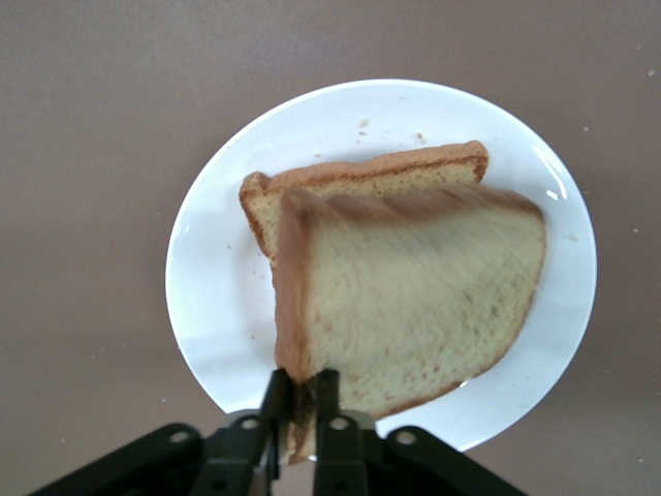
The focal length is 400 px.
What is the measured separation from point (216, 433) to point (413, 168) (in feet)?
0.433

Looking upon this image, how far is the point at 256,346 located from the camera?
9.30 inches

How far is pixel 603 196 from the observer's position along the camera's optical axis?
0.225 m

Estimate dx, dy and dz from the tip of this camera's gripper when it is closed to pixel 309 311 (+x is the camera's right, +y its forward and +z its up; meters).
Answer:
(0.002, -0.015, 0.037)

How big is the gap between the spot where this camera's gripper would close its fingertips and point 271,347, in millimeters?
81

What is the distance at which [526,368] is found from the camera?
0.228m

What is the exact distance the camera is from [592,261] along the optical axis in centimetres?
20.2

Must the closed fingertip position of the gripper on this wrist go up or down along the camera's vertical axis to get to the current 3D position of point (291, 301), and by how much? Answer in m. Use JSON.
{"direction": "up", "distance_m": 0.040}

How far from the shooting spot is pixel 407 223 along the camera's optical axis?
0.161 metres

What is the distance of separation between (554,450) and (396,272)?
22.8cm

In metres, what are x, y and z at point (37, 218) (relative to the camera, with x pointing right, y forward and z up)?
(-0.175, 0.235, 0.019)

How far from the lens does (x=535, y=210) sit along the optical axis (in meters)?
0.173

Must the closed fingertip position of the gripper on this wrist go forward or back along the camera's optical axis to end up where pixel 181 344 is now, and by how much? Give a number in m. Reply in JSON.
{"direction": "forward", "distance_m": 0.057}

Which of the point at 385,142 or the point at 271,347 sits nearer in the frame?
the point at 385,142

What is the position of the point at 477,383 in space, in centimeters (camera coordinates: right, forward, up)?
(8.6, 23.6, -8.0)

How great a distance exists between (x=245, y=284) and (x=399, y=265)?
10.2 cm

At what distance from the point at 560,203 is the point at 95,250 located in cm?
26.0

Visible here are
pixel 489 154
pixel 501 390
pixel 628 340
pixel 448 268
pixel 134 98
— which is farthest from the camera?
pixel 628 340

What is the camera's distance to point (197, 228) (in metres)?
0.202

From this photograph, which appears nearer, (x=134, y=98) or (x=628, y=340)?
(x=134, y=98)

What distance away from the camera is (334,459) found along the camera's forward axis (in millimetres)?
98

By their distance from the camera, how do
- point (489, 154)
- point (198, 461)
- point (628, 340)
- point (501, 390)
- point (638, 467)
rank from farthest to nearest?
point (638, 467), point (628, 340), point (501, 390), point (489, 154), point (198, 461)

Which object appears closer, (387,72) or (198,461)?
(198,461)

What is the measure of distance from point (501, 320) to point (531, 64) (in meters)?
0.132

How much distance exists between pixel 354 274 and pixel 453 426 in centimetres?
14.9

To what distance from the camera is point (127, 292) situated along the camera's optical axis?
0.815 feet

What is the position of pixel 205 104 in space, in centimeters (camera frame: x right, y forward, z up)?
(-6.8, 21.2, 7.7)
